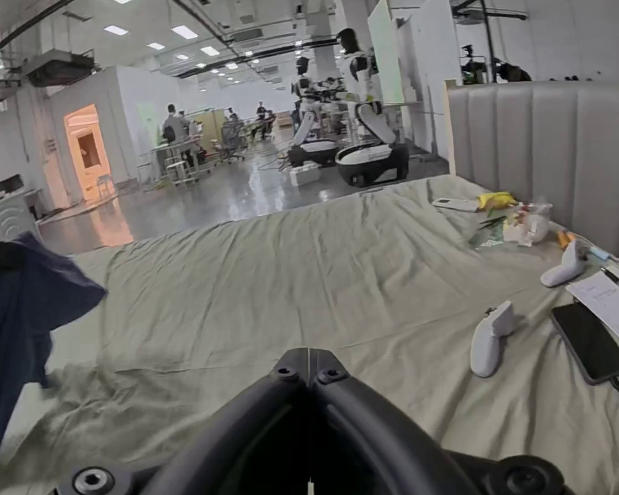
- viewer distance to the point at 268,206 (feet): 10.3
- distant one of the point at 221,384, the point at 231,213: point at 231,213
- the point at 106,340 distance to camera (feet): 1.9
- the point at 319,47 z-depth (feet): 21.0
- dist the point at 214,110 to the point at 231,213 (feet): 14.2
